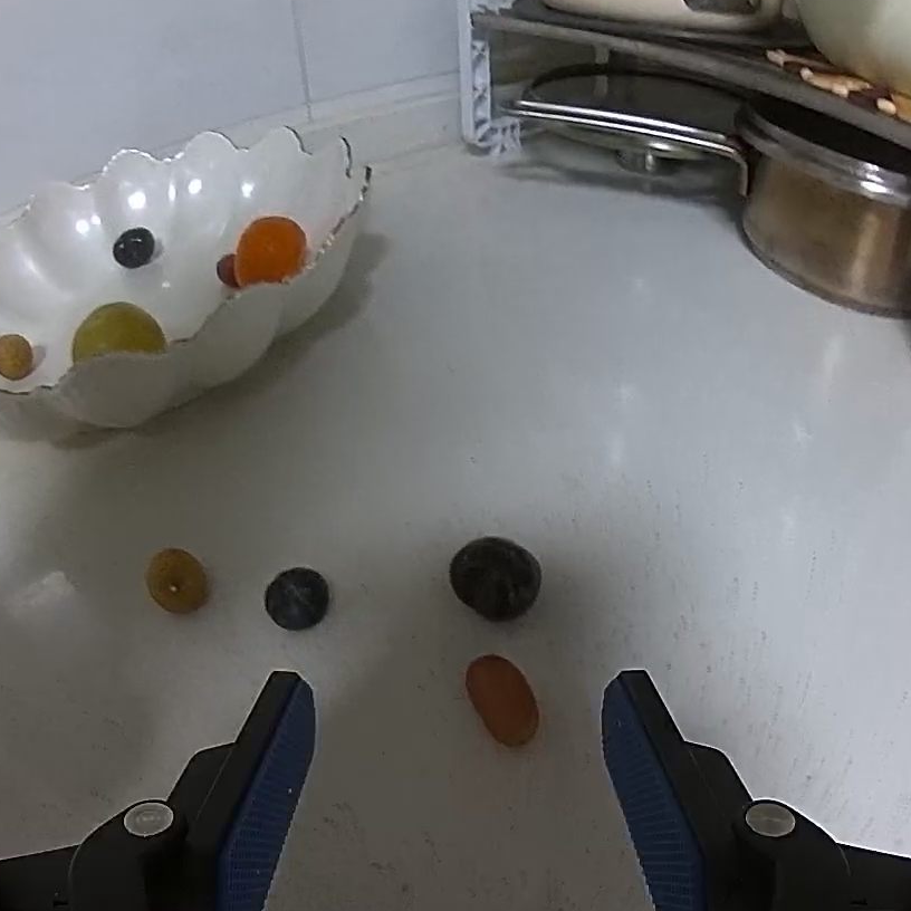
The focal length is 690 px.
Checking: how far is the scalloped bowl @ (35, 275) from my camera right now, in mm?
383 mm
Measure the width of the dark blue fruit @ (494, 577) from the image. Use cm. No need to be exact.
3 cm
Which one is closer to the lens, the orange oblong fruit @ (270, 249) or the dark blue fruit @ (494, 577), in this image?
the dark blue fruit
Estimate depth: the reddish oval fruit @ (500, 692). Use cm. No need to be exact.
20 cm
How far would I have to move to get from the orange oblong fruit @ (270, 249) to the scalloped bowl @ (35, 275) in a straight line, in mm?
196 mm
